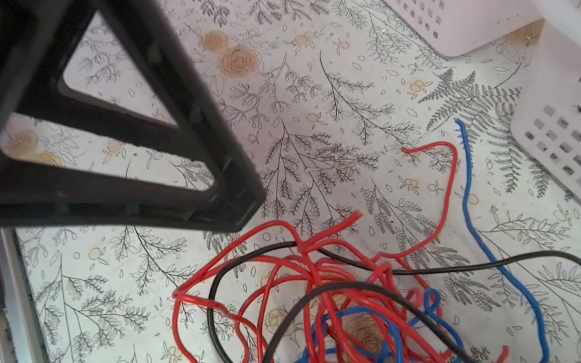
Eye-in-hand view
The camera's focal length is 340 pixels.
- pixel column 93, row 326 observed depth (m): 0.206
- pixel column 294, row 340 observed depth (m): 0.205
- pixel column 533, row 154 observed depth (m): 0.262
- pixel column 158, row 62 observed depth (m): 0.064
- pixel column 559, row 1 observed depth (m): 0.189
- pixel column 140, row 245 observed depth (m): 0.237
